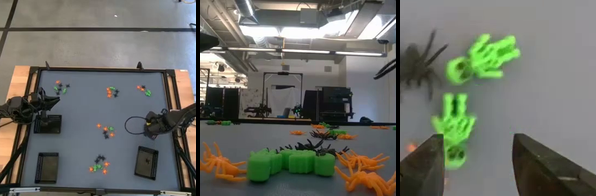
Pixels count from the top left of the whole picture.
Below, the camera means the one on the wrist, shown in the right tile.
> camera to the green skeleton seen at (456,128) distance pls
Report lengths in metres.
0.122 m
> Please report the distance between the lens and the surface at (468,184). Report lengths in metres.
0.137 m
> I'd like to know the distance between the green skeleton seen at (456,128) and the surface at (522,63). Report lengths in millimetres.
46 mm
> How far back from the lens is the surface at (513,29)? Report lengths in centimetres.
13.3 cm
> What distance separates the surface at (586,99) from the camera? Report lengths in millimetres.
150 mm
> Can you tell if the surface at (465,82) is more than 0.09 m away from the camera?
yes
